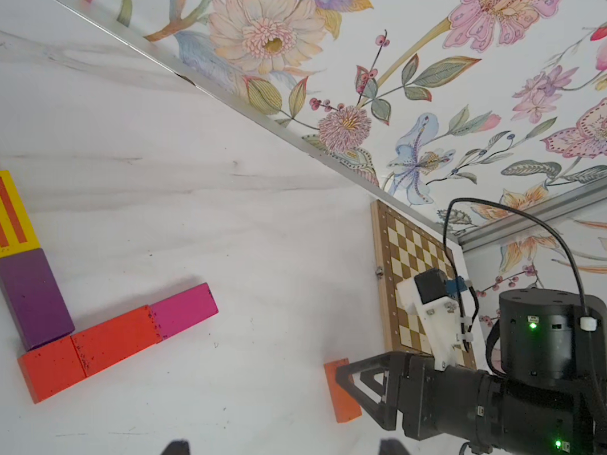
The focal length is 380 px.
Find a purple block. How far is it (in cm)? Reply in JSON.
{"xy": [22, 271], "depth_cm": 25.6}
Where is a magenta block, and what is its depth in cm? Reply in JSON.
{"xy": [186, 308], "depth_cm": 32.7}
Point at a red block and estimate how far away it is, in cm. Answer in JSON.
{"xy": [110, 342], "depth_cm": 27.7}
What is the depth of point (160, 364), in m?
0.310
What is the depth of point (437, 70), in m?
0.524
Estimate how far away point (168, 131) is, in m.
0.399
